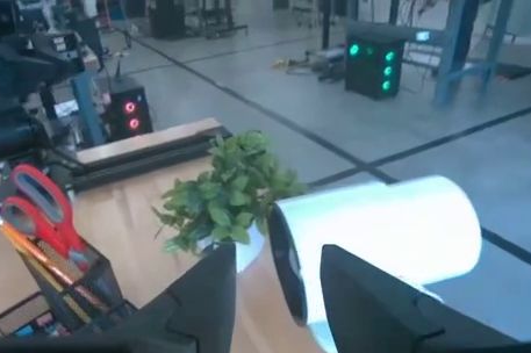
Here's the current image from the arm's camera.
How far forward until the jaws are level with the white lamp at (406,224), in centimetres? roughly 16.9 centimeters
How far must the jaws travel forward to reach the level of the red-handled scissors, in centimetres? roughly 26.2 centimeters
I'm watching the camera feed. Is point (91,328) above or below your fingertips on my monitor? below
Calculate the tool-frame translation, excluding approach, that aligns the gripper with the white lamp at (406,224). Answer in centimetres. right by 11.6 centimeters / down by 5.7 centimeters
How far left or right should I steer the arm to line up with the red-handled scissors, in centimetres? left by 21.8 centimeters
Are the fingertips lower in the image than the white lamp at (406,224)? yes
